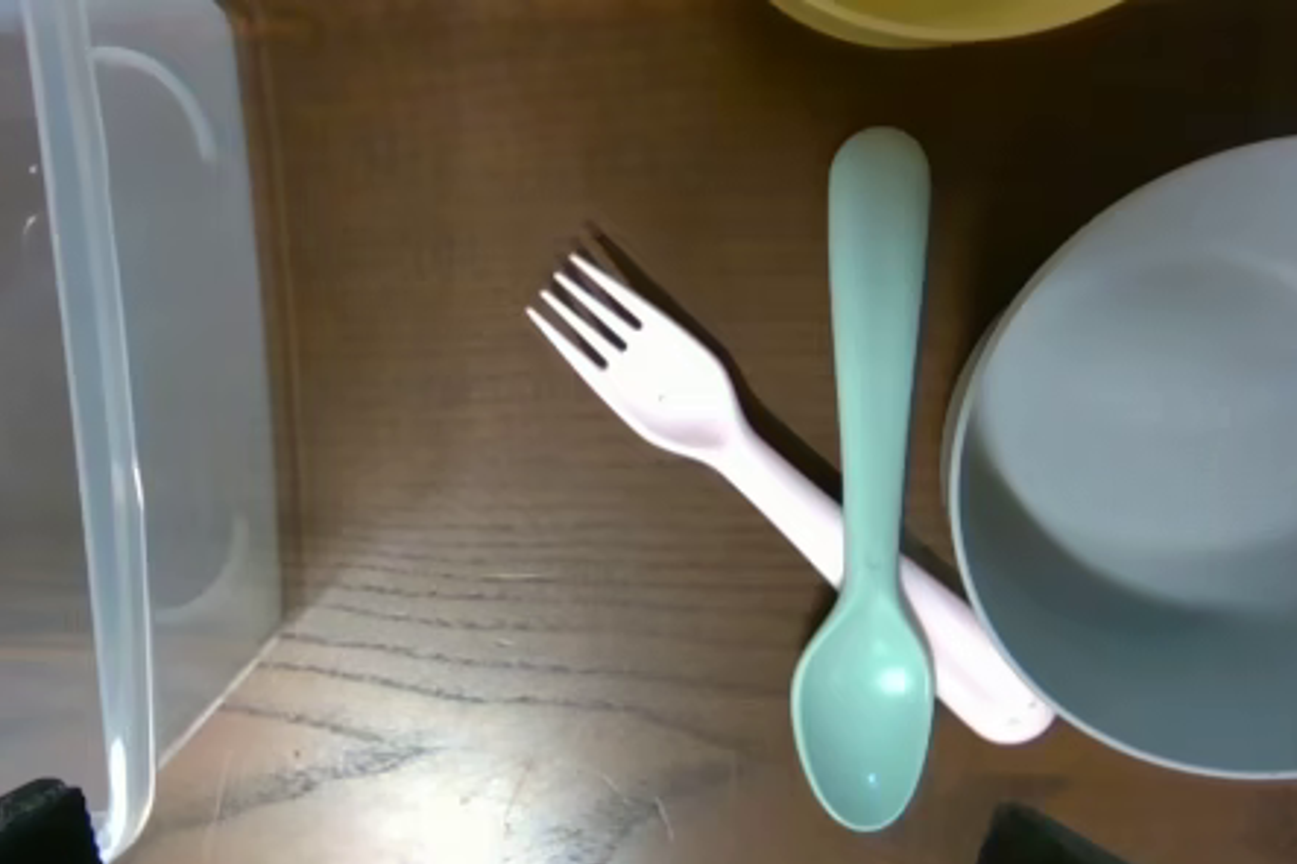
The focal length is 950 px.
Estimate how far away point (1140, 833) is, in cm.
23.7
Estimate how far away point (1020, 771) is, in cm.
23.8
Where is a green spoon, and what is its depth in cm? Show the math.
Location: (865, 672)
Endpoints: (863, 133), (863, 830)
Size in pixels = 830 − 133 = 697 px
Real size ≈ 16.7 cm
Distance = focal length × real size ÷ size in pixels = 950 × 16.7 ÷ 697 = 22.8 cm
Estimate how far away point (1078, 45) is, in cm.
20.7
